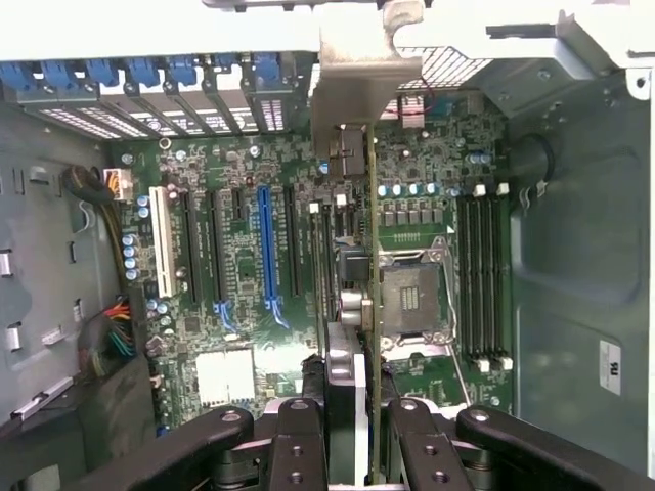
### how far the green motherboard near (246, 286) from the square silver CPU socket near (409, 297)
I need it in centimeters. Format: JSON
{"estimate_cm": 13.7}

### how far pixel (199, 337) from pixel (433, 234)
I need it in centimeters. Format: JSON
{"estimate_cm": 21.3}

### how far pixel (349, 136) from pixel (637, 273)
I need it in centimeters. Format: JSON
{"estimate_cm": 18.4}

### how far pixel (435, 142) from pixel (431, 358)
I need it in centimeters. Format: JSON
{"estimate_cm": 18.3}

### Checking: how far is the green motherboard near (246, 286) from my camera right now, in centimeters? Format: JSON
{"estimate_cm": 33.0}

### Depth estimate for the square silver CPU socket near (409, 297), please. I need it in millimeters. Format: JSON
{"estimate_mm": 341}

